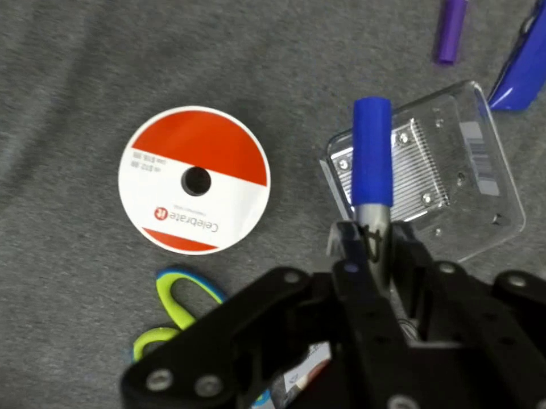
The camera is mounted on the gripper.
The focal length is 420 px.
1. If you counted objects on each side of the photo's vertical midline, which side's count, right or left, would leave out the blue cap at (372, 189)?
left
2. Hooking the blue cap at (372, 189) and towing it rightward across the picture would take it which way, away from the centre or toward the centre?
away from the centre
